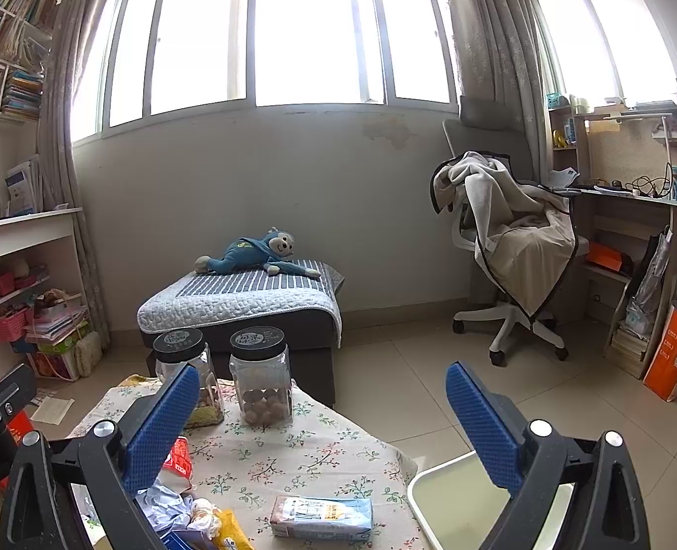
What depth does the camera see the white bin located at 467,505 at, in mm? 326 mm
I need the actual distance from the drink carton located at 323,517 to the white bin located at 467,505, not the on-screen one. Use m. 0.23 m
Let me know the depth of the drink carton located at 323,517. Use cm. 27 cm
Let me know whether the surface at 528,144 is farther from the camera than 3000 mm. no
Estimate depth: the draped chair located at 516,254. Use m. 0.86 m
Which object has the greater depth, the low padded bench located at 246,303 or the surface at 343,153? the surface at 343,153
